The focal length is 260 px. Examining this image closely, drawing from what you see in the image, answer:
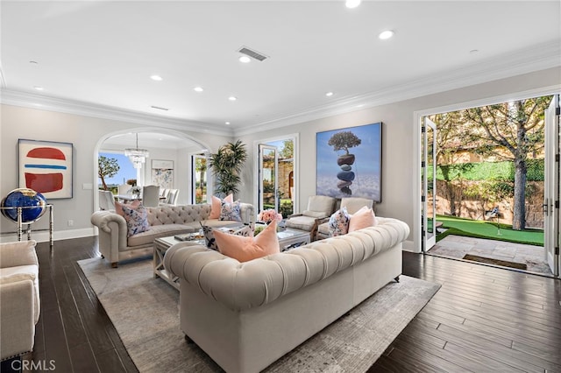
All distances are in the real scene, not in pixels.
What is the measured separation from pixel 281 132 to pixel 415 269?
14.5ft

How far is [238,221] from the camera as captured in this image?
526 cm

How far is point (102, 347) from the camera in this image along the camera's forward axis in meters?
1.95

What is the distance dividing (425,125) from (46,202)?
696 cm

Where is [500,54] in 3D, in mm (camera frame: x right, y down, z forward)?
(2859, -1717, 3387)

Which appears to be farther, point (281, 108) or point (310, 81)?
point (281, 108)

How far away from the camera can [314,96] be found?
16.7 ft

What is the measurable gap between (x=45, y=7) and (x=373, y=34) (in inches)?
129

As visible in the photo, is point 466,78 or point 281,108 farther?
point 281,108

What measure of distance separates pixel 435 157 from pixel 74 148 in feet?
24.1

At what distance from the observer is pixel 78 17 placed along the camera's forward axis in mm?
2586

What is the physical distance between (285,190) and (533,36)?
20.1 ft

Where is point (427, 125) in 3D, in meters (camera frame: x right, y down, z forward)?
(2.57, -1.07, 4.55)

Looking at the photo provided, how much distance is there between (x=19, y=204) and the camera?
4.27m

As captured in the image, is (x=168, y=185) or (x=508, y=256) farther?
(x=168, y=185)

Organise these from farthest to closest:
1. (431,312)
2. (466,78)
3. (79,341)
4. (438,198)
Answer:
(438,198) > (466,78) > (431,312) > (79,341)

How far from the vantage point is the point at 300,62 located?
358 centimetres

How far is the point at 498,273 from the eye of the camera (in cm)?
351

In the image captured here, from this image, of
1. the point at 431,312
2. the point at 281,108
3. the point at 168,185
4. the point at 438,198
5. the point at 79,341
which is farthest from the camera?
the point at 168,185

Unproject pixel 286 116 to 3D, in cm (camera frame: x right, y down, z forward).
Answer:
(14, -173, 647)

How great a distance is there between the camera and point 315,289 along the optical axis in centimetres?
195

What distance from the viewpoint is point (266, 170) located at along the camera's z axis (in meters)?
7.67

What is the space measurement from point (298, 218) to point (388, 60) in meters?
3.06
